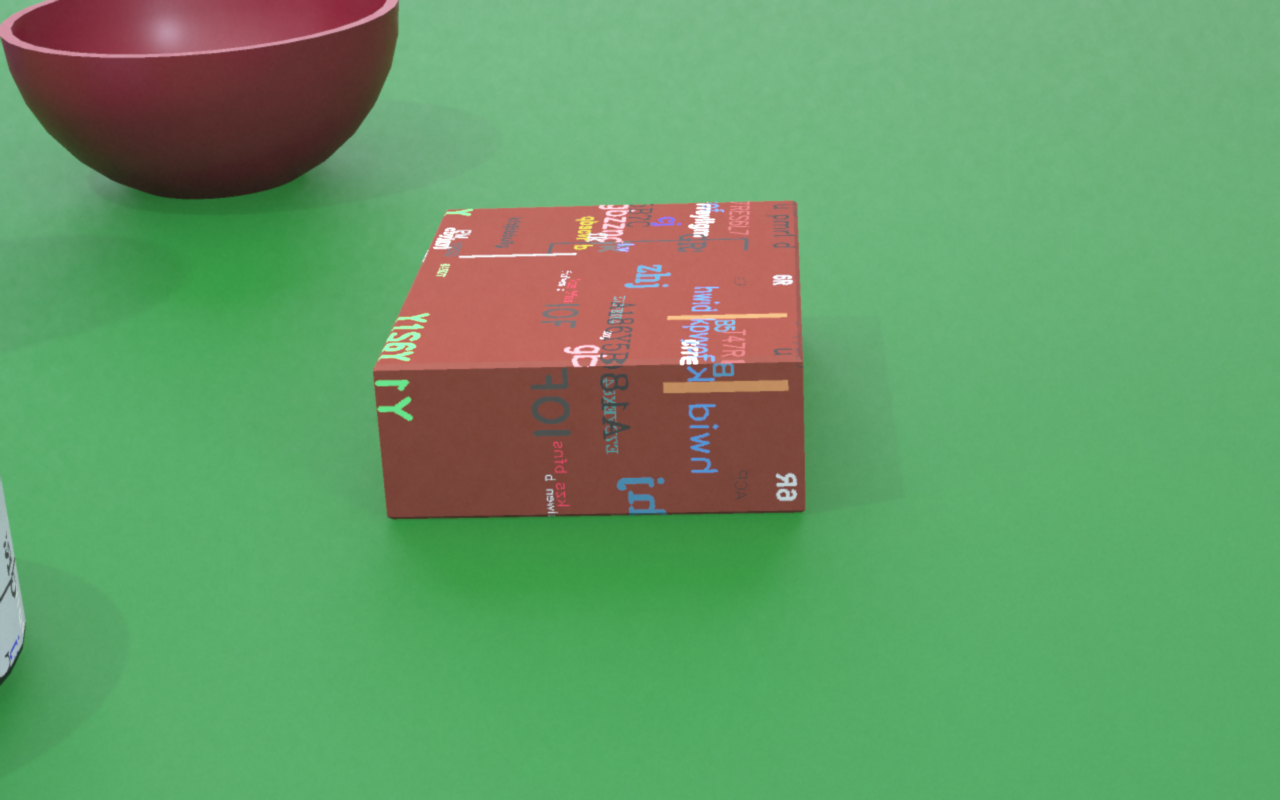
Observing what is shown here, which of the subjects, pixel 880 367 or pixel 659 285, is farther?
pixel 880 367

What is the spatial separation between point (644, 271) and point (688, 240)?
1.9 cm

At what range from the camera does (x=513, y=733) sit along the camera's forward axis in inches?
11.96

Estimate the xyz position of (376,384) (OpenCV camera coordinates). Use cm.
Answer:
(-4.4, -0.3, 36.0)

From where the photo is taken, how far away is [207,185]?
54.0 cm

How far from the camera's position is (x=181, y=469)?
39.4 centimetres

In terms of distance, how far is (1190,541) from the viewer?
34.9 cm

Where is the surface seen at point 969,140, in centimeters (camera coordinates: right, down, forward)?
(8.7, -6.8, 57.1)

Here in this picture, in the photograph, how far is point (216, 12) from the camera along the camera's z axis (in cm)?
60.2

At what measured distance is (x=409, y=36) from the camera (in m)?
0.71

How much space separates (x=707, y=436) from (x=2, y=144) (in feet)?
1.06

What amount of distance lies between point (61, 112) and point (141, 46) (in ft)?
0.24

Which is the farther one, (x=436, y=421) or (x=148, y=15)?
(x=148, y=15)

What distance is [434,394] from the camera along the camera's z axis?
1.182ft

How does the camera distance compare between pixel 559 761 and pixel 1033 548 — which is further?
pixel 1033 548

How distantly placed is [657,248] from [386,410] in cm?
7.2

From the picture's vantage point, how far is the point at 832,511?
1.200 ft

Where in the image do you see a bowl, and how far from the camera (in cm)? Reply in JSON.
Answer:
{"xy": [201, 96], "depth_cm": 51.5}
